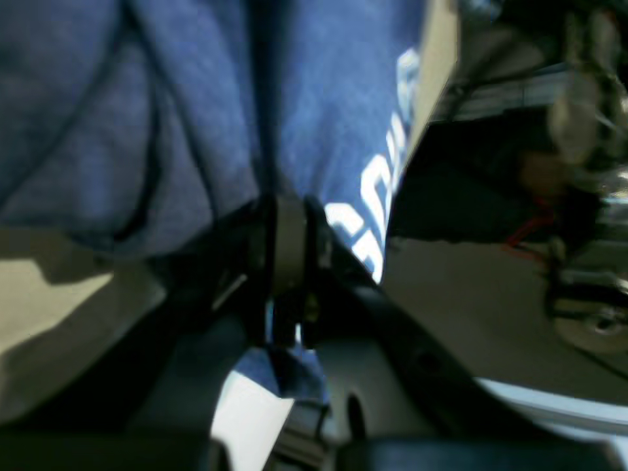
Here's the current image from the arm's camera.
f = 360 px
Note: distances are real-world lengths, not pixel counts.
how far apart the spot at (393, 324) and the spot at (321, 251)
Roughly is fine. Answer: Approximately 3 centimeters.
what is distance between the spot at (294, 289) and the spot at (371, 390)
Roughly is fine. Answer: It comes to 3 centimeters.
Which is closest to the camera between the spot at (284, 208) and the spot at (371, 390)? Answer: It's the spot at (371, 390).
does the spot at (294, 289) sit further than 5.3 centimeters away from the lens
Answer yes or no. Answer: yes
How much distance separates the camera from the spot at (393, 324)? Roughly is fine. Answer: It's about 7 centimeters away.
